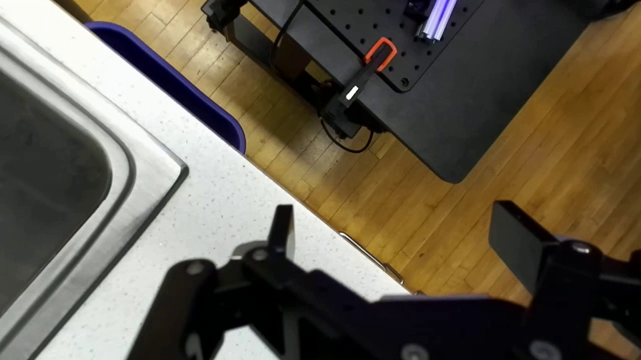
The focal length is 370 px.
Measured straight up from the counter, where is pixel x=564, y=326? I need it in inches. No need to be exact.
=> 13 inches
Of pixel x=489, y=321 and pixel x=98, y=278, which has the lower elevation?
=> Pixel x=98, y=278
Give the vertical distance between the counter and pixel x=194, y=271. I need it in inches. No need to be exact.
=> 11 inches
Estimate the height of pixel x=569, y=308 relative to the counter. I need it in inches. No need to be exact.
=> 13 inches
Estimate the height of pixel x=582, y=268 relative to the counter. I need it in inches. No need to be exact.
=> 13 inches
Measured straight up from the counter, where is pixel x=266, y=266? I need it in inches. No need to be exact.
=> 12 inches
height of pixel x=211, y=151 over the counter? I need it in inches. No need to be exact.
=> 0 inches
